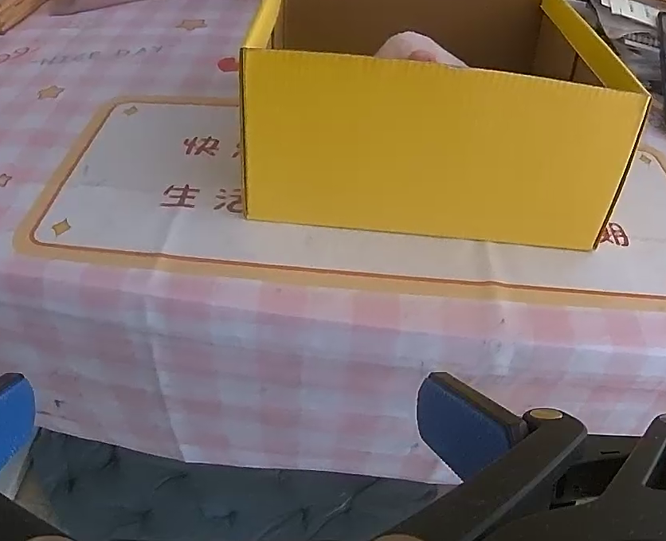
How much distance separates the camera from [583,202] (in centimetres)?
35.4

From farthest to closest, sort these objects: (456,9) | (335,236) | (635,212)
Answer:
1. (456,9)
2. (635,212)
3. (335,236)

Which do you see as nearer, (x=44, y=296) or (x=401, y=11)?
(x=44, y=296)

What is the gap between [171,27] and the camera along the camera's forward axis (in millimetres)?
611

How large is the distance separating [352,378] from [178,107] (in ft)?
0.901

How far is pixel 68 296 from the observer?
12.99 inches

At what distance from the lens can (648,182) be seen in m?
0.457

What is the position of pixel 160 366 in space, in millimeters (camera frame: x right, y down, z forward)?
(-107, 61, 360)

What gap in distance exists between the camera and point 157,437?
0.434 m

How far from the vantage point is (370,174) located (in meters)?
0.346

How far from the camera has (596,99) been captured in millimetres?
304

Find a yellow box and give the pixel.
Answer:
(435,159)

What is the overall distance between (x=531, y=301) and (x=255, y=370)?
0.171 m

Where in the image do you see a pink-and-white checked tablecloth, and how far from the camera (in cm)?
[163, 312], 32.9 cm

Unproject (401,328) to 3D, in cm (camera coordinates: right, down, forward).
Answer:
(3.8, 3.2, 32.5)

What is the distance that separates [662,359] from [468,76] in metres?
0.207

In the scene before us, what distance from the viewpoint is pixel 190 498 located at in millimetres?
904

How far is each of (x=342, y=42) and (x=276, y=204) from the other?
0.210 meters

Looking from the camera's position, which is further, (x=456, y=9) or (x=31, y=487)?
(x=31, y=487)
